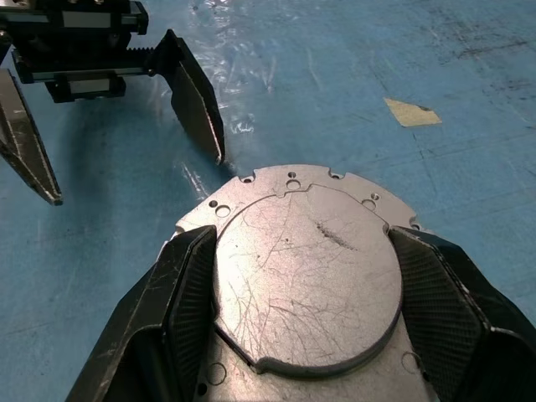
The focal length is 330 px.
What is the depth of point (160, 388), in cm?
6.4
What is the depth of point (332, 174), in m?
0.121
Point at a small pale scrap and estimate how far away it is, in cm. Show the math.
Pixel: (410, 115)
Opposite edges: (390, 111), (440, 123)
Apparent size = √((440 − 390)² + (123 − 111)²) = 51 px
Physical size ≈ 2.9 cm
Depth = focal length × physical size ÷ apparent size = 330 × 2.9 ÷ 51 = 18.8 cm
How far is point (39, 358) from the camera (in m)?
0.124
